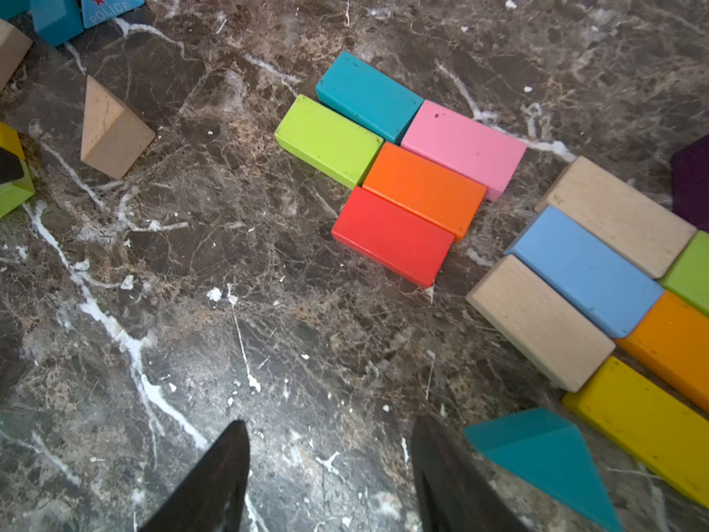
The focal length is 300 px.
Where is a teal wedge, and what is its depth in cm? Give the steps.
Position in the image: (543, 455)
Opposite edges: (539, 488), (576, 426)
Span in pixels = sqrt((576 - 539)**2 + (488 - 426)**2) = 72 px
True span ~ 2.8 cm
Depth = focal length * true span / span in pixels = 300 * 2.8 / 72 = 11.7 cm
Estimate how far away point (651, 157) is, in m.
0.16
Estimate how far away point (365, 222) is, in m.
0.16
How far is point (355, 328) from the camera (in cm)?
17.1
